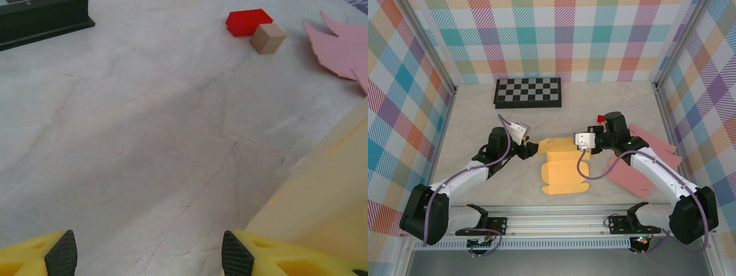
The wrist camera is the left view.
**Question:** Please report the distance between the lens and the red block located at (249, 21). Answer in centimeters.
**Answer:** 39.0 centimeters

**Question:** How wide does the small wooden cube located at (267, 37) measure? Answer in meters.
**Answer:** 0.039 meters

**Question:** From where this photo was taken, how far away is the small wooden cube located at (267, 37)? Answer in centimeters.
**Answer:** 36.8 centimeters

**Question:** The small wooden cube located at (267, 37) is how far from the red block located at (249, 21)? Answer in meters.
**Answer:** 0.043 meters

